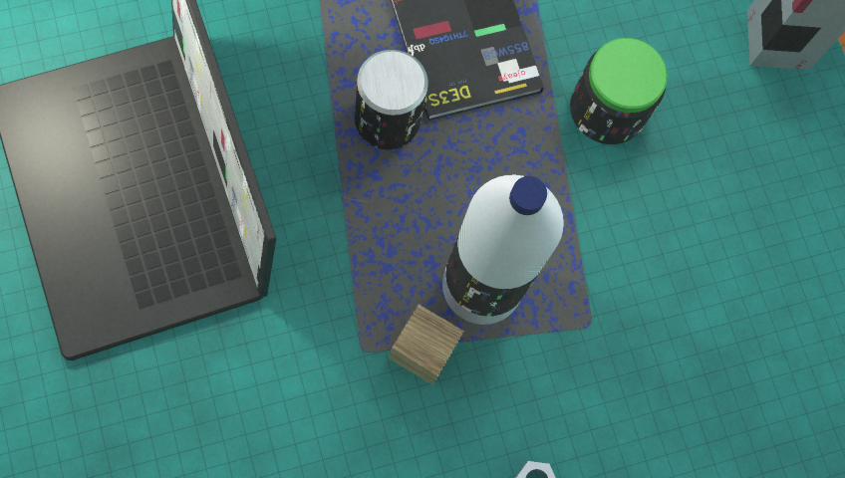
Q1. How far away from the viewer does the laptop at (137, 190) sit?
A1. The distance from the camera to the laptop at (137, 190) comes out to 130 cm.

Q2. How much is the distance from the block at (425, 344) to the can at (390, 99)?
A2. The distance of the block at (425, 344) from the can at (390, 99) is about 26 cm.

Q3. From the camera, how far is the can at (390, 99)?
A3. The distance between the lens and the can at (390, 99) is 125 cm.

Q4. Estimate the real-world distance between the laptop at (137, 190) and point (733, 197).
A4. The segment joining the laptop at (137, 190) and point (733, 197) has a length of 66 cm.

Q5. Work out how far the block at (425, 344) is from the camera's viewpoint.
A5. From the lens, the block at (425, 344) is about 123 cm away.

